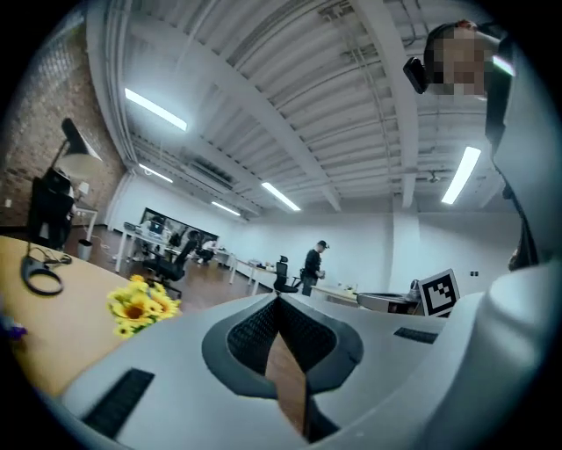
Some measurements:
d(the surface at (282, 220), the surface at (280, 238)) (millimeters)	717
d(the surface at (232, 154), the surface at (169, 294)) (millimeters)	3151
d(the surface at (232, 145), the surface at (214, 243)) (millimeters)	4476
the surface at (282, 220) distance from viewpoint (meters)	4.998
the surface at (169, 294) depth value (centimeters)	165.8
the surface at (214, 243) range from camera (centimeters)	568.7
